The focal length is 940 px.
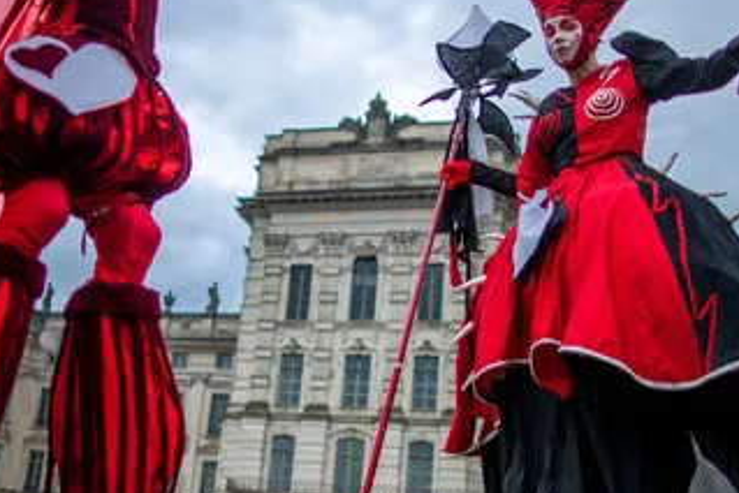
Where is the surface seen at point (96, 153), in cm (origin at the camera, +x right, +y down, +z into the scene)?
(-83, -28, 283)

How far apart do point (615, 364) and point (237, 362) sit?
1253 inches

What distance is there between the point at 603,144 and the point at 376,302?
29571 mm

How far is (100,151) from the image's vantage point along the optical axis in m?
2.84

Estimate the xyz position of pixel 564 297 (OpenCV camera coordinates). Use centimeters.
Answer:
(69, 18, 341)

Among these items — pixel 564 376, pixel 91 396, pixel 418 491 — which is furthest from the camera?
pixel 418 491

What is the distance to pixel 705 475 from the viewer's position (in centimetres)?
335

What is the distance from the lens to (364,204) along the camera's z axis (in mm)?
34070

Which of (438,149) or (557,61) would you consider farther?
(438,149)

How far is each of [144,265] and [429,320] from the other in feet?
96.6

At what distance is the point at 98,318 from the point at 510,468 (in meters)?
1.82

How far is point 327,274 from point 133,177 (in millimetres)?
30953

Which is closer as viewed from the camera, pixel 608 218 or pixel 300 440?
pixel 608 218

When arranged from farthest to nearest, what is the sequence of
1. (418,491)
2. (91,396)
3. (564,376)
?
(418,491), (564,376), (91,396)

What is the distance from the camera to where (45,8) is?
10.8 ft

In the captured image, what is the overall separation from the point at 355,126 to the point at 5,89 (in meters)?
33.2

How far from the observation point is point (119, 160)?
9.52 feet

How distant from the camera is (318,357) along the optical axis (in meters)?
33.2

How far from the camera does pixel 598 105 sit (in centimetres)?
383

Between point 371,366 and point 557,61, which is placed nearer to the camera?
point 557,61

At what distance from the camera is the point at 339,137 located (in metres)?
35.4

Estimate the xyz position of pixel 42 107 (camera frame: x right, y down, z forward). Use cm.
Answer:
(-96, -41, 271)

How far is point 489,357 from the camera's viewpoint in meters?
3.67
